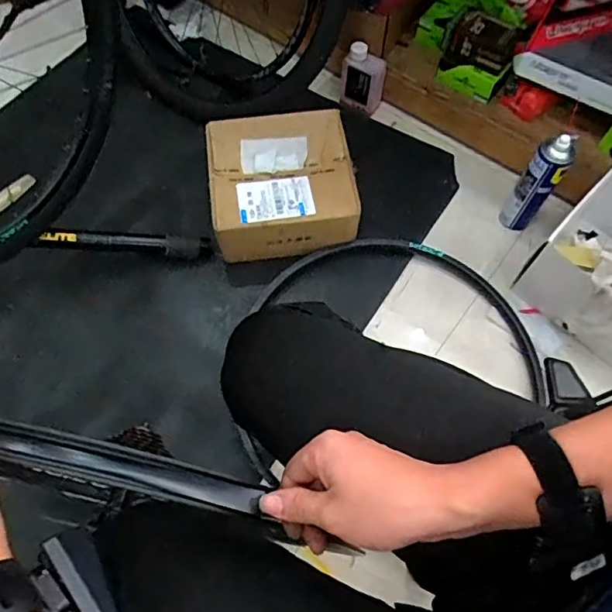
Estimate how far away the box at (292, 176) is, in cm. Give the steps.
Endpoints: (209, 196), (356, 179)
Actual size ≈ 29.2 cm
Size in the image = sqrt((356 - 209)^2 + (196 - 179)^2) = 148 px
Focal length ≈ 520 px
Depth = focal length * actual size / size in the image = 520 * 29.2 / 148 = 102.6 cm
